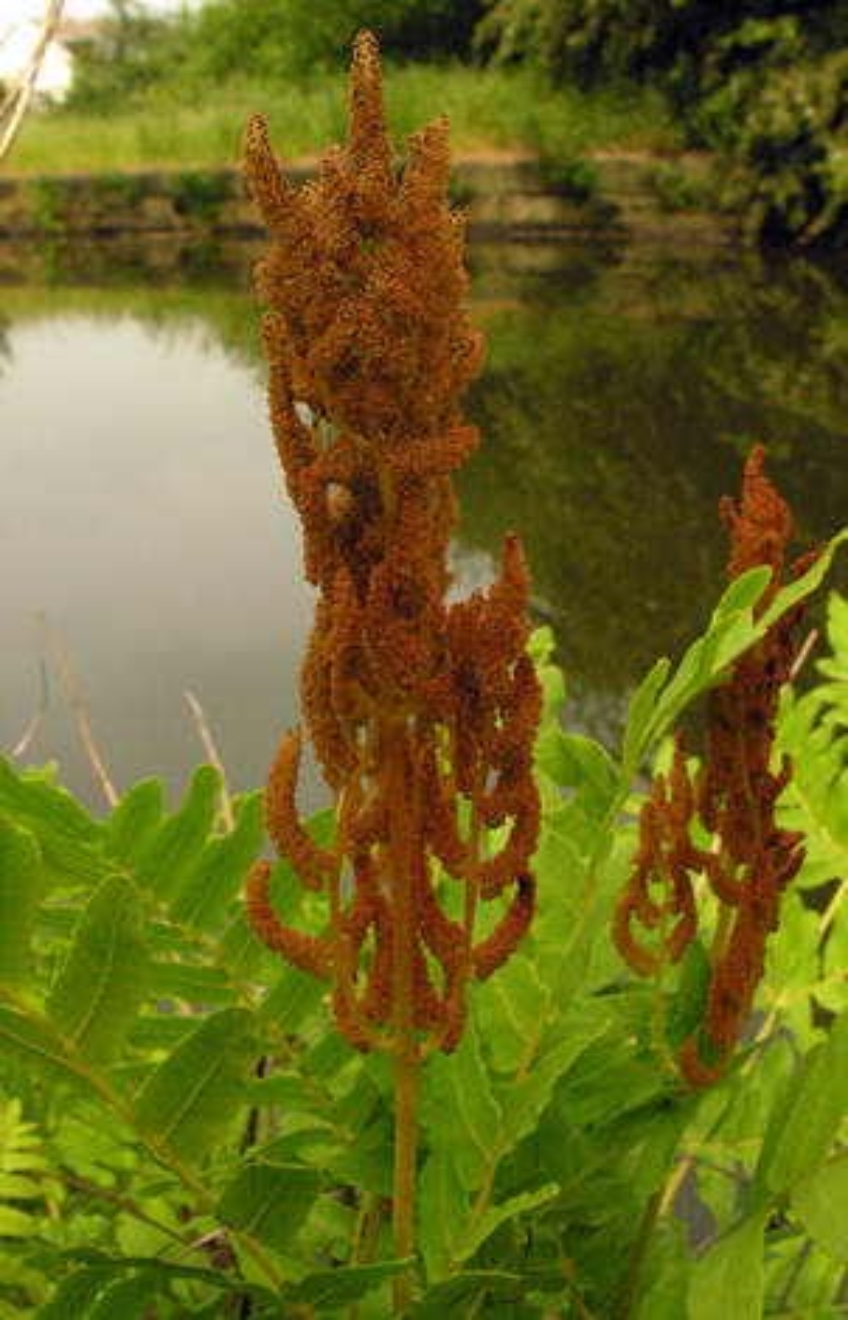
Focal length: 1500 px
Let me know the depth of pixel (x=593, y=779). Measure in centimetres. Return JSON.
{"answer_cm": 44.4}
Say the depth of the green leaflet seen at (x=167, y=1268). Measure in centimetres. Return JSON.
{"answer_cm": 35.0}
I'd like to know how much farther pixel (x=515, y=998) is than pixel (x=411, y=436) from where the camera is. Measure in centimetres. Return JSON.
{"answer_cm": 9.8}
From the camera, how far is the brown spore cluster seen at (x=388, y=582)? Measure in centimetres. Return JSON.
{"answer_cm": 33.8}
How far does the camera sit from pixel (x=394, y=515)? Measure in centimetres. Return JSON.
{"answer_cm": 34.8}
